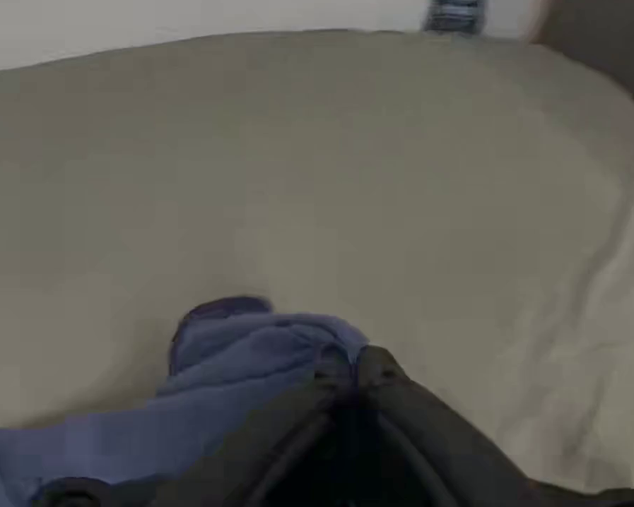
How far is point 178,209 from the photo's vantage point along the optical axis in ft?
1.488

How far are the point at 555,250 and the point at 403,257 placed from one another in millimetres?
207

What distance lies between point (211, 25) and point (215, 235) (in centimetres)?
62.9

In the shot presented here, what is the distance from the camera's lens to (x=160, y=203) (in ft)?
1.504

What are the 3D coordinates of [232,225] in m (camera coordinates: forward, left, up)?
(0.446, 0.096, 0.030)

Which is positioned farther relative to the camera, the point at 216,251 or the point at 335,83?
the point at 335,83

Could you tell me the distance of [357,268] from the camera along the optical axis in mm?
422

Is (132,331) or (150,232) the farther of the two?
(150,232)

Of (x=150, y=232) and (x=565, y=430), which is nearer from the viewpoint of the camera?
(x=565, y=430)

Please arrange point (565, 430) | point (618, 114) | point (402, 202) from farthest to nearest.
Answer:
point (618, 114) > point (402, 202) > point (565, 430)

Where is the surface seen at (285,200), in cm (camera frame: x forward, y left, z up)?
(47.6, 3.8, 6.2)

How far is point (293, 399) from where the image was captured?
0.091 metres

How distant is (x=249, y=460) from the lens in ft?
0.234

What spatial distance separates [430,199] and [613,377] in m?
0.313

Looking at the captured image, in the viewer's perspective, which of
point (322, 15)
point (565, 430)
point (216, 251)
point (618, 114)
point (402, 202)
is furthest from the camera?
point (322, 15)

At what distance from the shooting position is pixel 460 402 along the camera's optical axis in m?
0.339

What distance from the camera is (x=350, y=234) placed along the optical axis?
45.1 centimetres

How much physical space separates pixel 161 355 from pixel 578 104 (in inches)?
33.99

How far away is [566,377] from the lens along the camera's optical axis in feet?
1.156

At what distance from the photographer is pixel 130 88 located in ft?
2.057

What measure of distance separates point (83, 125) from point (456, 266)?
582 mm

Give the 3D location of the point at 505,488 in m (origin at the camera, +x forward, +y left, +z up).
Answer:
(0.057, -0.030, -0.042)

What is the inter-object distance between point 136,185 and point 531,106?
706 millimetres
